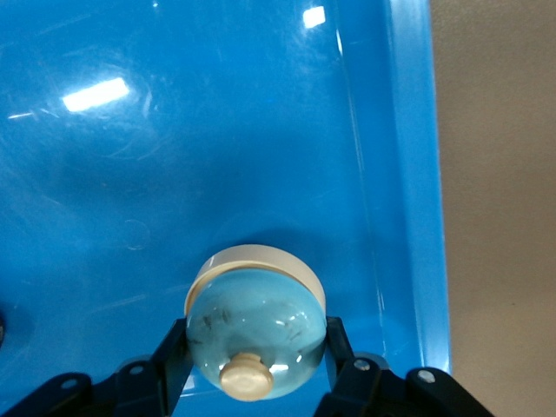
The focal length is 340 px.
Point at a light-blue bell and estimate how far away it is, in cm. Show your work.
Pixel: (257, 326)
Opposite edges: (250, 244), (261, 400)
Size in the image = √((261 − 250)² + (400 − 244)²) = 156 px
Physical size ≈ 6.0 cm
Distance from the camera = focal length × physical size / size in the image = 340 × 6.0 / 156 = 13.1 cm
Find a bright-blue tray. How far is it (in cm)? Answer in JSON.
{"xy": [261, 130], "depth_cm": 14.7}
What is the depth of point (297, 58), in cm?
13.6
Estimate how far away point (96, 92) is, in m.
0.143
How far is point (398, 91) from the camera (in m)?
0.113
